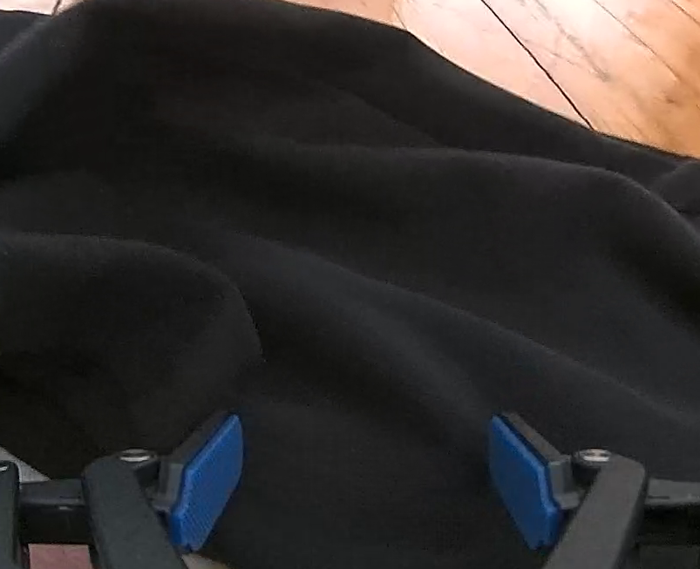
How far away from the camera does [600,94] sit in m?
0.429

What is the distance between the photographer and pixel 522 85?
415 millimetres

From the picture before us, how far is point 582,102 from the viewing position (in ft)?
1.358

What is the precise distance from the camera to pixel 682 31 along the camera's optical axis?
0.578 metres

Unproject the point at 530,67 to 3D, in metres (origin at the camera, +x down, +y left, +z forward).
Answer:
(-0.156, -0.129, 0.440)

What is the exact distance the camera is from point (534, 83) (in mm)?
420

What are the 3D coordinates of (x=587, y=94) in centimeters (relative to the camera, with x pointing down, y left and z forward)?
(-13.4, -16.6, 42.4)

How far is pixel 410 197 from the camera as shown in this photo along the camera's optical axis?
20.8 centimetres

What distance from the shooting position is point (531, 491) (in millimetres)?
111

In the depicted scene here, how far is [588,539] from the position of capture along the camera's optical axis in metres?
0.079

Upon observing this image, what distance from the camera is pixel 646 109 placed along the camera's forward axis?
425 millimetres

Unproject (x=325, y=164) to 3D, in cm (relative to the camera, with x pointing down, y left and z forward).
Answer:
(-3.9, 0.8, 20.8)
